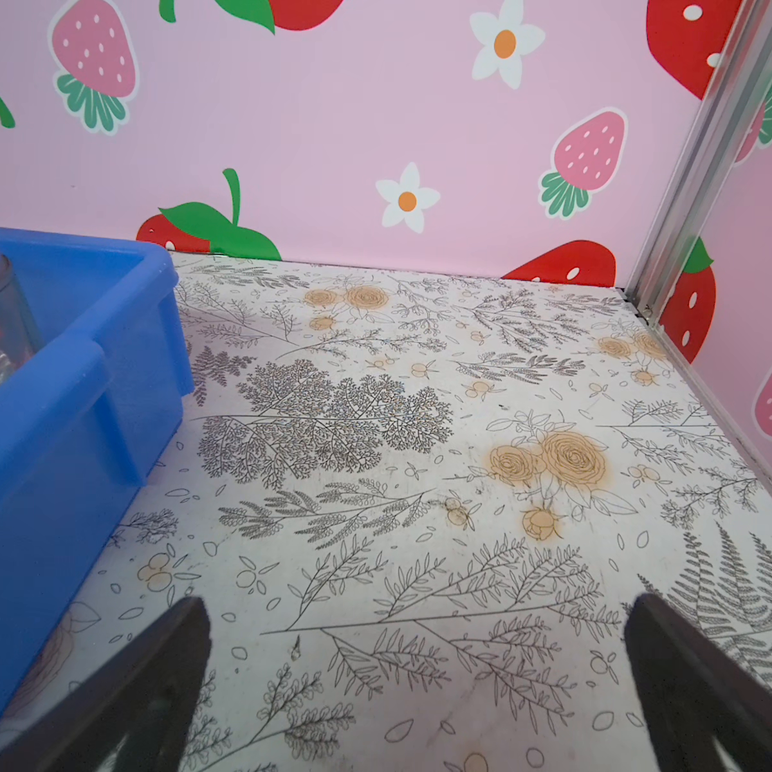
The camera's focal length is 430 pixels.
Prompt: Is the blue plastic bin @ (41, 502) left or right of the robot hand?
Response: Left, no doubt.

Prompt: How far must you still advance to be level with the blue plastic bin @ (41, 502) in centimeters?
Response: Roughly 6 cm.

